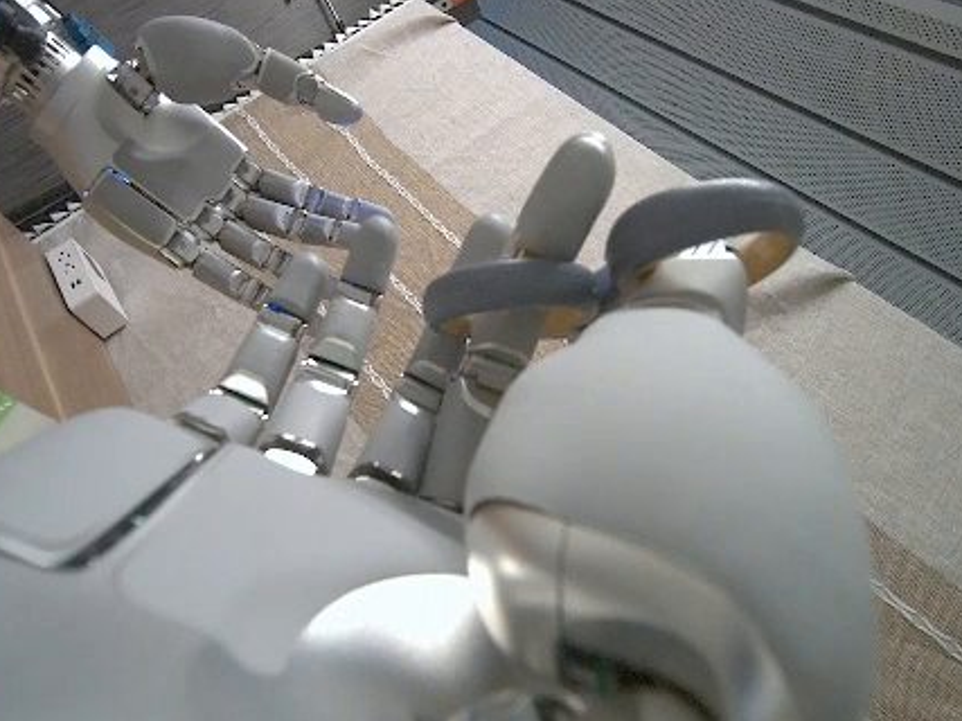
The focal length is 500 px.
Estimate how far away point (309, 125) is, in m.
0.91
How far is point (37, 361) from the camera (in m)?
0.53
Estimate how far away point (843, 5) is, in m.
1.08
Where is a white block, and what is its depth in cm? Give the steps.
Location: (79, 276)
Edges: (58, 246), (112, 335)
Span in pixels = sqrt((112 - 58)**2 + (335 - 246)**2) = 104 px
Real span ~ 15.6 cm
Depth = focal length * real span / span in pixels = 500 * 15.6 / 104 = 75.0 cm
